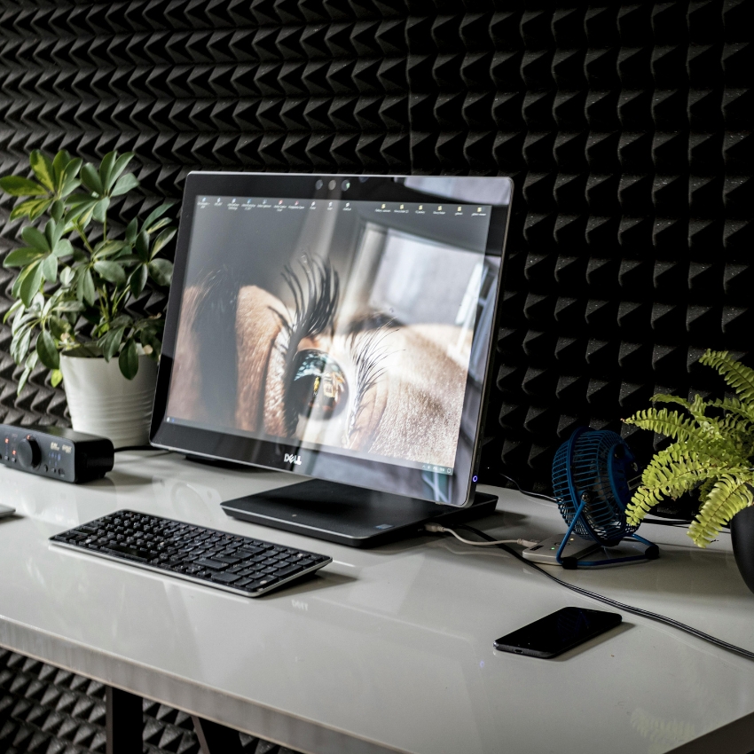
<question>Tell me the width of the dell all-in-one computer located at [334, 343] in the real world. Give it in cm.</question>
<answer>49.6 cm</answer>
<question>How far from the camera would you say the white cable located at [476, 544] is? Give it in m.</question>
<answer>1.667 m</answer>
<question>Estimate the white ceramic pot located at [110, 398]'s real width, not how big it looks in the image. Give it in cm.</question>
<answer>17.3 cm</answer>
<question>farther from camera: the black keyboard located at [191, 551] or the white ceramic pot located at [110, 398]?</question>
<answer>the white ceramic pot</answer>
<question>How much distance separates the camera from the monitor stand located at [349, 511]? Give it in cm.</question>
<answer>175.9 cm</answer>
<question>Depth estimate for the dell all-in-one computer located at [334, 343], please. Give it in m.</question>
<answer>1.780 m</answer>
